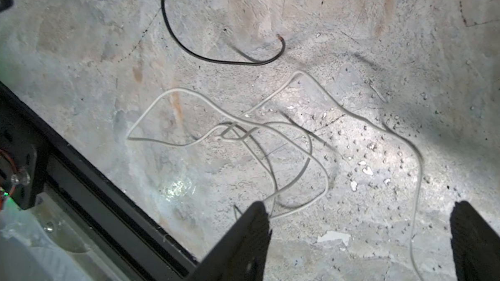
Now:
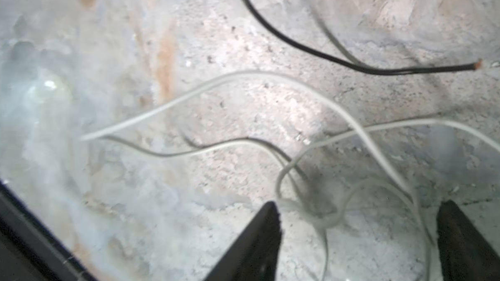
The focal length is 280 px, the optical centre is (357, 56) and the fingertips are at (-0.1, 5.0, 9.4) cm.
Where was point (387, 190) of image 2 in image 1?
[292, 129]
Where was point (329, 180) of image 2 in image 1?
[263, 134]
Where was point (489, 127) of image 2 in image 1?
[328, 71]
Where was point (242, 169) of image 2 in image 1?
[222, 143]
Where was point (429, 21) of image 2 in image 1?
[280, 25]
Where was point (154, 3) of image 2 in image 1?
[165, 68]
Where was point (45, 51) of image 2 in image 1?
[128, 112]
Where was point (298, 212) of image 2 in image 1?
[253, 159]
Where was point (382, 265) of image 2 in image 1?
[305, 178]
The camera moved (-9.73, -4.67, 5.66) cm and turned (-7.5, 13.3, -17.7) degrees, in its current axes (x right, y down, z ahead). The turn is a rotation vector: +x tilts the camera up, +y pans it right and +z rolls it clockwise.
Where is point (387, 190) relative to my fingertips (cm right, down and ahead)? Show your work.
In image 1: (292, 129)
Lens distortion: small
Without the rotation = (292, 129) rotated by (7.5, -13.3, 17.7) degrees = (206, 61)
Parallax in x = 206 - 387 = -181 px
Pixels from centre = 206 - 357 = -151 px
Depth = (focal length * move right - pixels from centre * move ahead) / parallax = (280 * (-9.73) - (-151) * 5.66) / (-181) = (-2724.4 - (-854.66)) / (-181) = -1869.74 / (-181) = 10.3 cm
Right of the camera ≈ 1.1 cm
Down from the camera ≈ 4.6 cm
From the fingertips = (right, down, depth) - fingertips = (1.1, 4.6, 10.3) - (-0.1, 5.0, 9.4) = (1.2, -0.4, 0.9) cm
Between the fingers? maybe
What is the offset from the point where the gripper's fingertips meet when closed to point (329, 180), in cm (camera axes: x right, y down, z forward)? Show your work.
In image 1: (263, 134)
Lens distortion: small
Without the rotation = (263, 134) rotated by (7.5, -13.3, 17.7) degrees = (171, 57)
Parallax in x = 171 - 329 = -158 px
Pixels from centre = 171 - 357 = -186 px
Depth = (focal length * move right - pixels from centre * move ahead) / parallax = (280 * (-9.73) - (-186) * 5.66) / (-158) = (-2724.4 - (-1052.76)) / (-158) = -1671.64 / (-158) = 10.6 cm
Right of the camera ≈ -1.1 cm
Down from the camera ≈ 4.4 cm
From the fingertips = (right, down, depth) - fingertips = (-1.1, 4.4, 10.6) - (-0.1, 5.0, 9.4) = (-1.0, -0.6, 1.2) cm
Between the fingers? maybe
